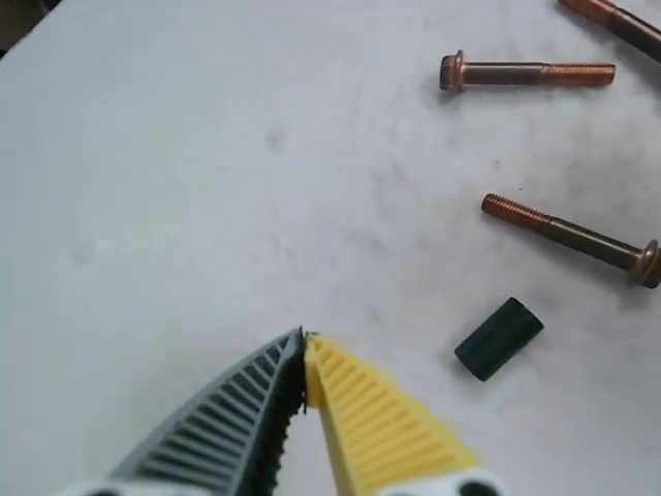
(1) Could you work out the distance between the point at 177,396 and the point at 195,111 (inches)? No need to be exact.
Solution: 7 inches.
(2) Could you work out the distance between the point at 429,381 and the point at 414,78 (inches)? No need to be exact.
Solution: 6 inches.
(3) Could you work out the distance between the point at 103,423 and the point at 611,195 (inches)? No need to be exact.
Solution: 11 inches.
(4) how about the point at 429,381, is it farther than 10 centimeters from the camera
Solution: Yes.
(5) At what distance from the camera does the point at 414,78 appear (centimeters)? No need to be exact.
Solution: 24 centimeters.
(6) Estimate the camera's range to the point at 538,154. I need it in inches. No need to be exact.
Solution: 8 inches.
